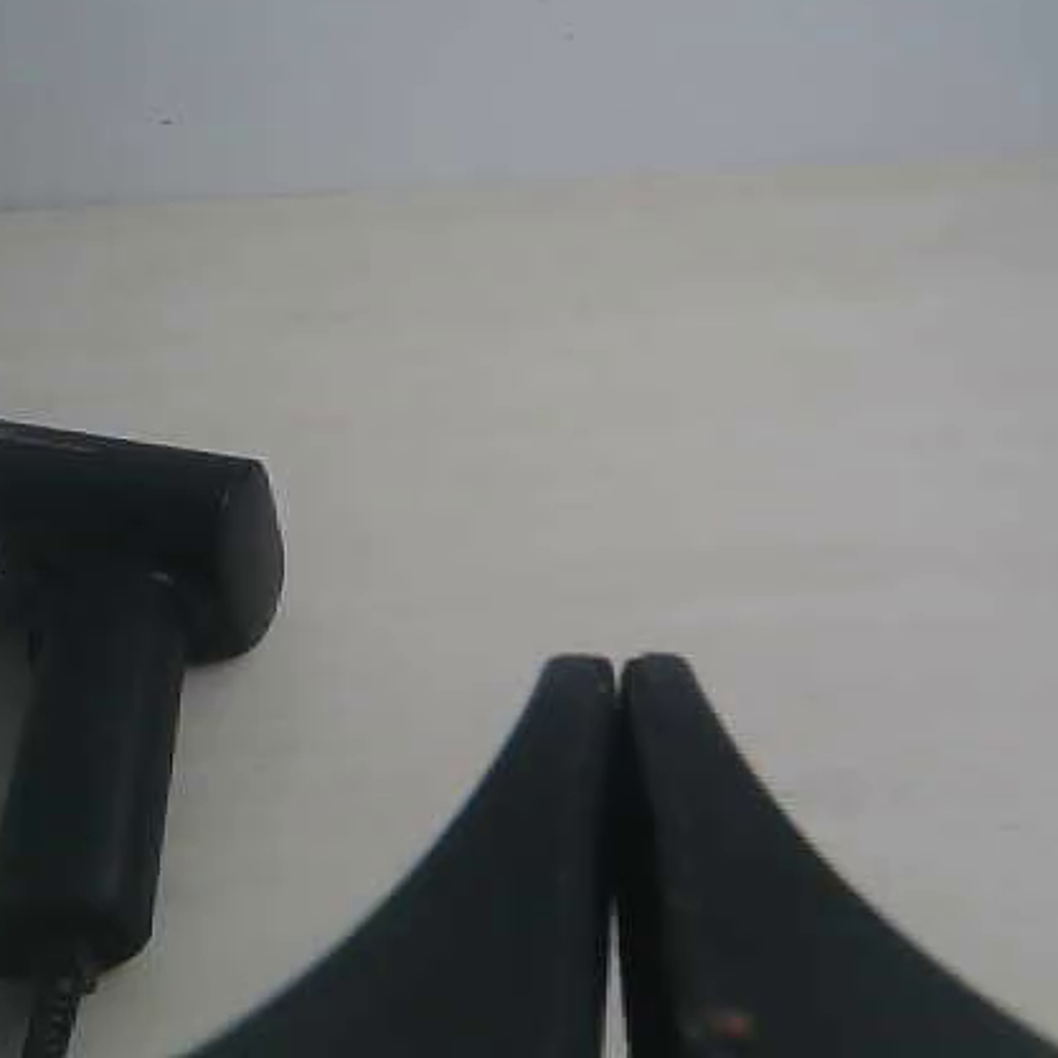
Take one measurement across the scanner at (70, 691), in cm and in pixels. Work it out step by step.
Physical size: about 14.3 cm
Edges: (25, 983), (110, 436)
Size in the image = sqrt((110 - 25)^2 + (983 - 436)^2) = 554 px
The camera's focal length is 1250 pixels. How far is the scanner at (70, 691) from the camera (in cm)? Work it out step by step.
Distance from the camera = focal length * physical size / size in the image = 1250 * 14.3 / 554 = 32.3 cm
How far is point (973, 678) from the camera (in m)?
0.376
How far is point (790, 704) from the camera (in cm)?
36.4
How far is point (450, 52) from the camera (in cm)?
66.5
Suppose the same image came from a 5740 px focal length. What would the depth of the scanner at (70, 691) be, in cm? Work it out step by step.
Distance from the camera = focal length * physical size / size in the image = 5740 * 14.3 / 554 = 148.2 cm
